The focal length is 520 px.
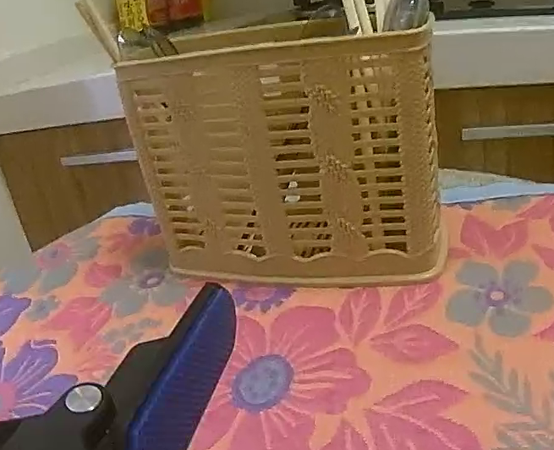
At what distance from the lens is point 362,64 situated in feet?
0.789

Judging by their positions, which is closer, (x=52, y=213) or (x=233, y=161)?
(x=233, y=161)

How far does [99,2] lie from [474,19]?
69.9 cm

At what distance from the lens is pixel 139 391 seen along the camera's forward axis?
84mm

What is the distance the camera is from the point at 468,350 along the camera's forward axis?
0.238 metres

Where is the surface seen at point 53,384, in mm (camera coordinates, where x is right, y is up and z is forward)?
(-136, -94, 277)

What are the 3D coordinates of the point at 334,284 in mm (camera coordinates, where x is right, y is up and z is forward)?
(34, -36, 309)

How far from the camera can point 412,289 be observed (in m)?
0.292

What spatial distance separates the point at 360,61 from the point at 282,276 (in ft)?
0.467

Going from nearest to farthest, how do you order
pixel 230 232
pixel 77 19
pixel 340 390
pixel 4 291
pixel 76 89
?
1. pixel 340 390
2. pixel 230 232
3. pixel 4 291
4. pixel 76 89
5. pixel 77 19

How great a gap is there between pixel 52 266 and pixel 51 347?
0.108 meters

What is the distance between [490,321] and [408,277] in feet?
0.198

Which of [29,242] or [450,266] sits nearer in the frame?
[450,266]

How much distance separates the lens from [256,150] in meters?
0.283

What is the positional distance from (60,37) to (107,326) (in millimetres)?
647

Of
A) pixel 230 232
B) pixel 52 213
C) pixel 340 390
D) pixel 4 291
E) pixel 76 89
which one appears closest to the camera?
pixel 340 390

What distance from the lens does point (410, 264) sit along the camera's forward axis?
294 mm

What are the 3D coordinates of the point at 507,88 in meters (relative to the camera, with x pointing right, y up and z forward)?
(0.200, 0.120, 0.412)

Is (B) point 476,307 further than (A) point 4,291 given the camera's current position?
No

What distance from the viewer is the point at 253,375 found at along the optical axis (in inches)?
10.16

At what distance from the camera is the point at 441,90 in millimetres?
431

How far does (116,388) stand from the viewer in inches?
3.34

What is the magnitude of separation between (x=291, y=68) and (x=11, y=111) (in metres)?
0.521
